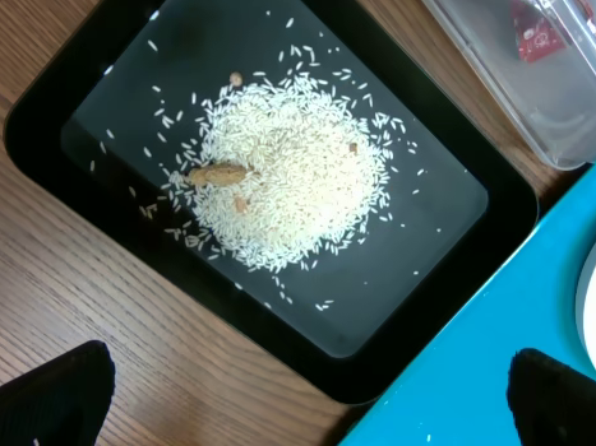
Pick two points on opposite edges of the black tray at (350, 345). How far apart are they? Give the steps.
Physical span ≈ 18.5 cm
Edge pixels: (176, 283), (384, 34)
Apparent span = sqrt((384 - 176)^2 + (283 - 34)^2) = 324 px
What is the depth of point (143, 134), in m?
0.25
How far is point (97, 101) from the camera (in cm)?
24.6
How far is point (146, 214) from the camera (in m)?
0.26
